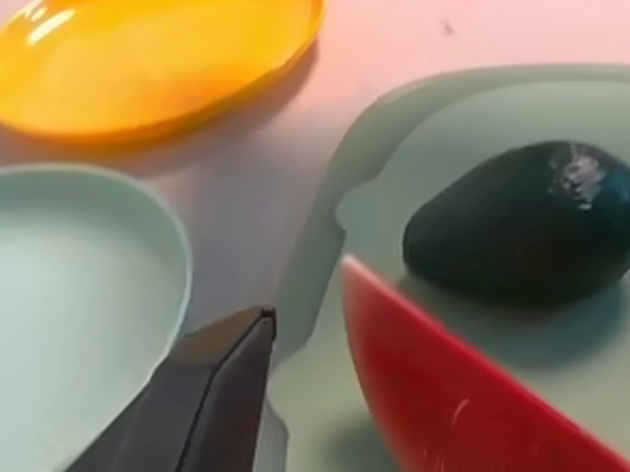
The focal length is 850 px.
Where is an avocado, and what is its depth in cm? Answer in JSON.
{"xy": [541, 226], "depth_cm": 29.9}
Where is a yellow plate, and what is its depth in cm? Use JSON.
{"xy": [155, 43], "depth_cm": 49.6}
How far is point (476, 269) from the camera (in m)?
0.316
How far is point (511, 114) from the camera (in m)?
0.417
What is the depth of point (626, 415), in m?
0.288
